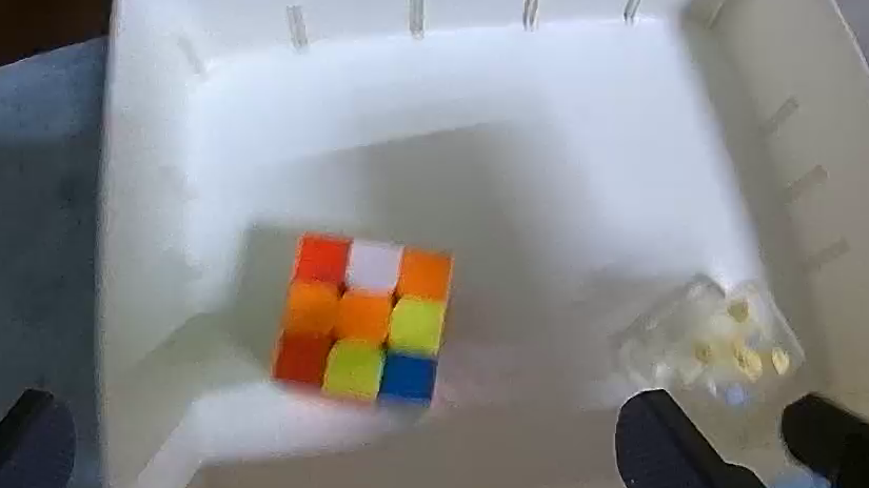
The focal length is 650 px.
0.03 m of clearance, enough for the colour cube at <363, 307>? Answer: No
Can you tell how far the white bin at <597, 98> is from the camera? Report lengths in meters. Just the number. Answer: 0.294
Please tell me the depth of the colour cube at <363, 307> as seen from the camera. Report lengths in meters. Just the number. Answer: 0.211
